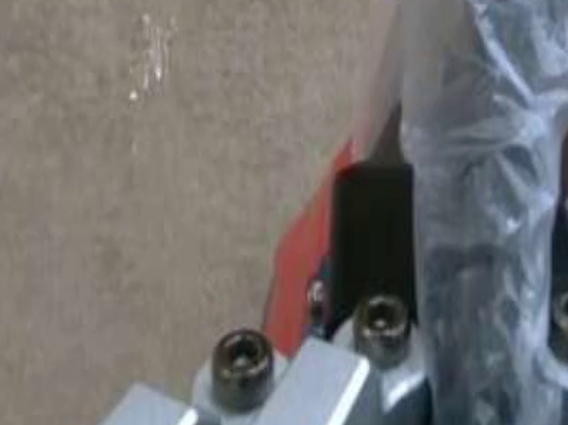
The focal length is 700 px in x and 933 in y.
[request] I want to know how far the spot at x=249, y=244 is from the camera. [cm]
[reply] 48.1 centimetres
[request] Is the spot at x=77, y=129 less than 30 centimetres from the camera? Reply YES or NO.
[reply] NO
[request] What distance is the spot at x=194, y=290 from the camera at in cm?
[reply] 46.5 centimetres
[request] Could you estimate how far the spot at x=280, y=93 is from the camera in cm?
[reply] 52.3 centimetres
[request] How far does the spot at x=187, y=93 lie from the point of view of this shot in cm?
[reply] 50.8 centimetres
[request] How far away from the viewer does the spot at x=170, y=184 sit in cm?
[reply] 48.4 centimetres
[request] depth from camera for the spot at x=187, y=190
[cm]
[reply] 48.5 centimetres
